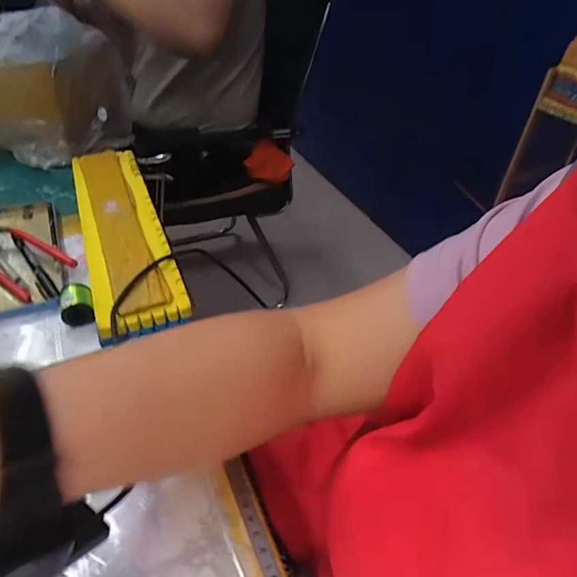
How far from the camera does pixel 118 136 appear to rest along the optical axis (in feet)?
2.205

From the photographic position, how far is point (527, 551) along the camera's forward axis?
0.157 meters

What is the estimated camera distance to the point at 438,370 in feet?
0.703

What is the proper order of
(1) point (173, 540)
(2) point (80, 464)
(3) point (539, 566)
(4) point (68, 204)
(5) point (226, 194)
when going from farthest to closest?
(5) point (226, 194) > (4) point (68, 204) > (1) point (173, 540) > (2) point (80, 464) > (3) point (539, 566)

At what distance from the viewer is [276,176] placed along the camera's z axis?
103.7 centimetres

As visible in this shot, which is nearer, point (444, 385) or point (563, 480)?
point (563, 480)

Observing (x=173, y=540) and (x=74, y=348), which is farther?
(x=74, y=348)

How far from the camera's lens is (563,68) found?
83.9 cm

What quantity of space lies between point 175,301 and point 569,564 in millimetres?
329

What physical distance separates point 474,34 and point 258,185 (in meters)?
0.637

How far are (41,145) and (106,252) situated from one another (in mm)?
286

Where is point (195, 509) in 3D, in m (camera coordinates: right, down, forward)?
(-0.060, 0.143, 0.288)

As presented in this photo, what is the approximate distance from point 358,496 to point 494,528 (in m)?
0.090

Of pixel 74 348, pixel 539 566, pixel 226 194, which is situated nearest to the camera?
pixel 539 566

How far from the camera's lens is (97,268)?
1.386ft

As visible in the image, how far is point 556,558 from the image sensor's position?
148 mm

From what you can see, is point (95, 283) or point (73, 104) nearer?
point (95, 283)

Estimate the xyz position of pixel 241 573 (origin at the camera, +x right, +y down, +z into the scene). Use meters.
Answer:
(-0.028, 0.167, 0.259)

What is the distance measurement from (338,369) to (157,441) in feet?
0.374

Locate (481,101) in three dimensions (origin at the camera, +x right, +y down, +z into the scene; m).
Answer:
(0.279, -0.269, 0.640)

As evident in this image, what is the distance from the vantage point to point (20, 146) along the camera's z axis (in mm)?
611

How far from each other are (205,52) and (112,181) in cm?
37.9

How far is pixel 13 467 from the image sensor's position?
0.578 feet
